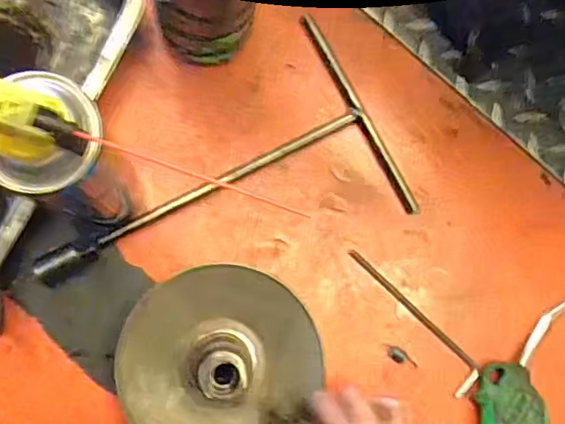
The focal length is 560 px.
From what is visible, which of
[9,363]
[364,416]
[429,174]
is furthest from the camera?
[429,174]

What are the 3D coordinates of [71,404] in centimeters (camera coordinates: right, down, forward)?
(-17.3, 15.7, 44.6)

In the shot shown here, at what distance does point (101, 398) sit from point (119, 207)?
0.520ft

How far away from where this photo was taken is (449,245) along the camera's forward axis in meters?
0.497

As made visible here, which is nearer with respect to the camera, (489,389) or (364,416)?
(364,416)

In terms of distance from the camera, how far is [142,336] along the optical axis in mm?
426

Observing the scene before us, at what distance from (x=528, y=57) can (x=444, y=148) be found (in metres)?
0.107

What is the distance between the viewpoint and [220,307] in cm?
44.7

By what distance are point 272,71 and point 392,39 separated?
0.362 feet

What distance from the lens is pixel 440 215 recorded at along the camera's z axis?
0.496 meters

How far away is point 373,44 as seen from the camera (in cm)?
50.2

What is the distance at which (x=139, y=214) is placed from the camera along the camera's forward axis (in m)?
0.454

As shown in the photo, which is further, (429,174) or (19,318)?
(429,174)

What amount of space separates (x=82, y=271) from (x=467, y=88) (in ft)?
1.195

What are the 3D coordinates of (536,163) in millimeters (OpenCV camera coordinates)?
(219, -42, 505)

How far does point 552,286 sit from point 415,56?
23.1 centimetres

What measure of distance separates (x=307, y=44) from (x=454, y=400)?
326 millimetres

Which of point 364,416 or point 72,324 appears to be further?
point 72,324

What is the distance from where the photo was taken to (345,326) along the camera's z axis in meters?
0.479

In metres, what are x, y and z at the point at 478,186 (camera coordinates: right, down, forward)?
(0.168, -0.022, 0.500)

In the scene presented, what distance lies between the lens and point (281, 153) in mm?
480

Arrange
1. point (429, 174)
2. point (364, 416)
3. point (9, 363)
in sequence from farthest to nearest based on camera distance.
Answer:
point (429, 174)
point (9, 363)
point (364, 416)

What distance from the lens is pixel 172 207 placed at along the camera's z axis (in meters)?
0.464
